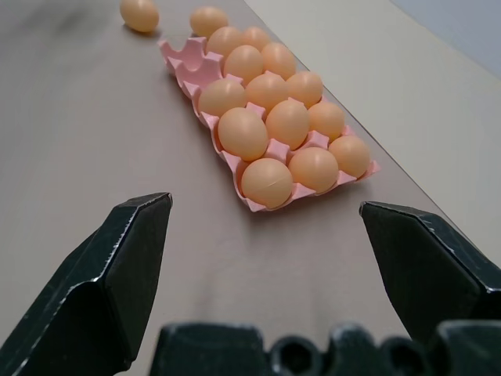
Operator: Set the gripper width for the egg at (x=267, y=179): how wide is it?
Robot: about 3.9 centimeters
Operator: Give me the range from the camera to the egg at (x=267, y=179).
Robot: about 22.8 centimeters
